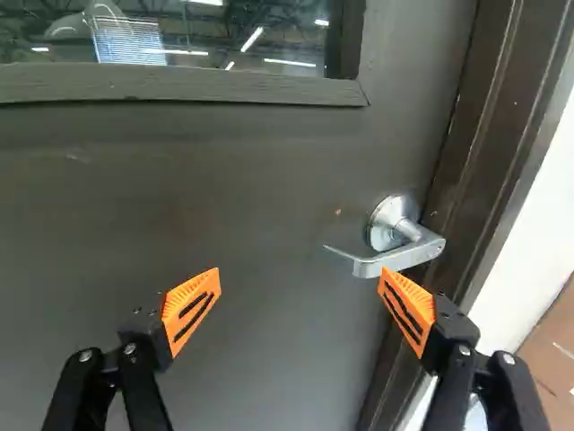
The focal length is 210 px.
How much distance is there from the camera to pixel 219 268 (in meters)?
0.225

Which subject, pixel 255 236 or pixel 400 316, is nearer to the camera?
pixel 400 316

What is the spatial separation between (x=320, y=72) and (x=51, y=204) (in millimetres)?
244

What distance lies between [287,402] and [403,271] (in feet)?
1.053

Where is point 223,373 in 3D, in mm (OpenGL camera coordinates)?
(-97, -204, -292)

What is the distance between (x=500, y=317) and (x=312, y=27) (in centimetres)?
67.2

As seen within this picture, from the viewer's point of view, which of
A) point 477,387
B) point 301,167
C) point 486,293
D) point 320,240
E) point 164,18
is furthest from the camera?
point 486,293

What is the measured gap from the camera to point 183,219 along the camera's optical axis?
7.49 inches

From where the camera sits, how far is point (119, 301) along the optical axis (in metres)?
0.197

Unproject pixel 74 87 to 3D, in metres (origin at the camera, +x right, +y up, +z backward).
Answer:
(-0.135, 0.084, -0.127)

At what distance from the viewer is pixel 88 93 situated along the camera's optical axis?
0.428ft

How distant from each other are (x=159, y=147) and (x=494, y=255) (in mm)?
400

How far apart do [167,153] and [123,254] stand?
9.5cm

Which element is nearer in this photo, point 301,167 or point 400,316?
point 400,316

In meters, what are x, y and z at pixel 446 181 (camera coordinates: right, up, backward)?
(0.205, 0.057, -0.288)

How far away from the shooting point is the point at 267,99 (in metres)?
0.172

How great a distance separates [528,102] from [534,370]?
1.116 metres

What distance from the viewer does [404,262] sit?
0.235 m

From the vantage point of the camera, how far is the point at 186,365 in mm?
259

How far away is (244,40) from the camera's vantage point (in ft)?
0.556

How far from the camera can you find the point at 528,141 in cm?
21.4

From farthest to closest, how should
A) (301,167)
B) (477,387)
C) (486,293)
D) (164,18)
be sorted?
(486,293)
(301,167)
(164,18)
(477,387)

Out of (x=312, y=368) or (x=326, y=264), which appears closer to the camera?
(x=326, y=264)
